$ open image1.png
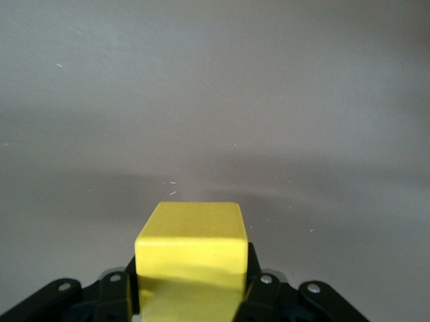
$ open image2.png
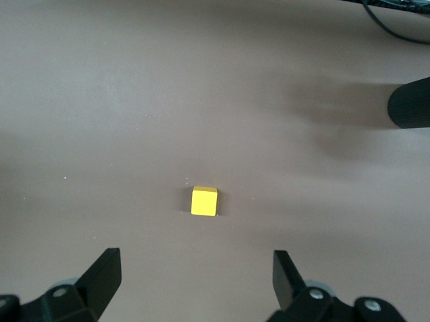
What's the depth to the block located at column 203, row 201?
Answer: 53.0 centimetres
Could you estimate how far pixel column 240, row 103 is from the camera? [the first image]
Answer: 24.4 centimetres
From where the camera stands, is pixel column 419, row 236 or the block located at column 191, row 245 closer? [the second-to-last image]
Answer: The block located at column 191, row 245
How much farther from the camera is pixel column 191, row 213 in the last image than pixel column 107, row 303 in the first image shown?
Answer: 48.2 centimetres
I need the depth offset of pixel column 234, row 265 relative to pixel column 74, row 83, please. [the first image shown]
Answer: -12.1 centimetres
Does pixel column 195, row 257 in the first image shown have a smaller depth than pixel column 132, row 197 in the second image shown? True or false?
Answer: True
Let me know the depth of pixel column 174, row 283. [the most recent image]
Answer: 59.1 centimetres
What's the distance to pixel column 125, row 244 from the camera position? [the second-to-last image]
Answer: 27.5 centimetres
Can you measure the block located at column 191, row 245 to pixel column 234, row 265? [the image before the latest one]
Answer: 2.2 centimetres
